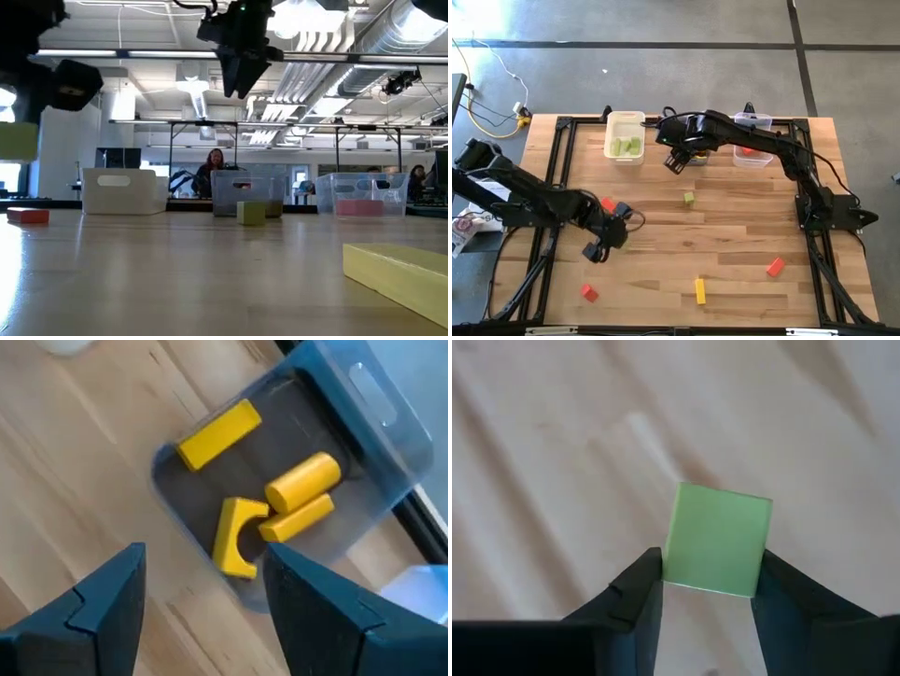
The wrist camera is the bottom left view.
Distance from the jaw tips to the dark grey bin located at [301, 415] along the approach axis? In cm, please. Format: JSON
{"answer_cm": 25.5}

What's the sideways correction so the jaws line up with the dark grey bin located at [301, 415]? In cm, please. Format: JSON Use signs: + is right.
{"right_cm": 11.0}

